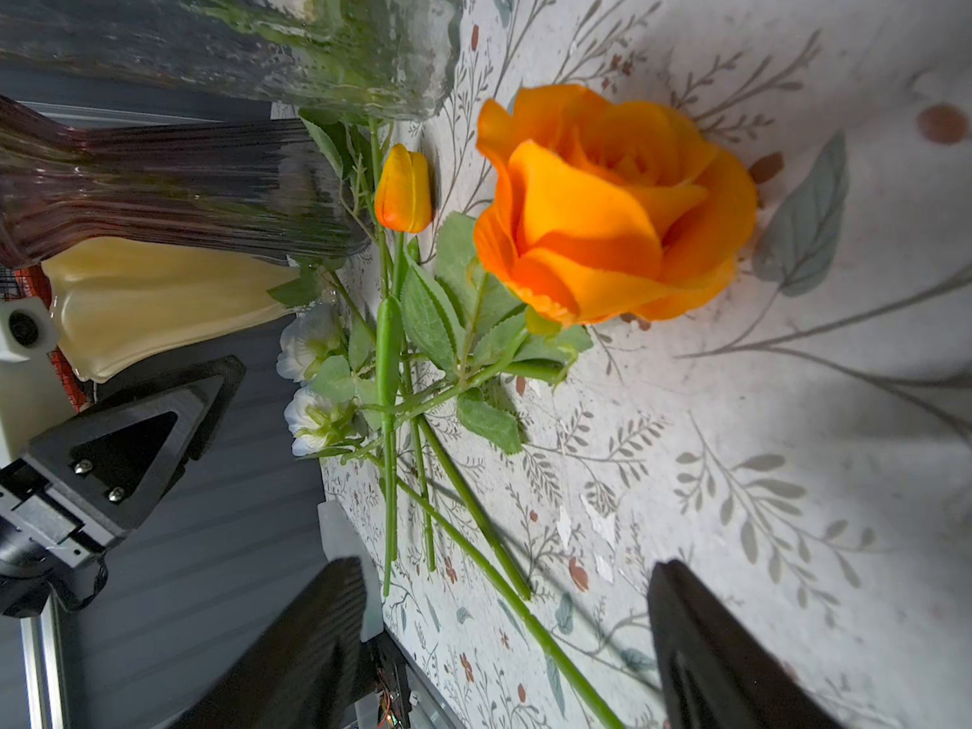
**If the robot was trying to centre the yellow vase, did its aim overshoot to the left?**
no

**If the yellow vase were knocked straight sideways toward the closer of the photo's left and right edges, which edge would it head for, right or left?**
left

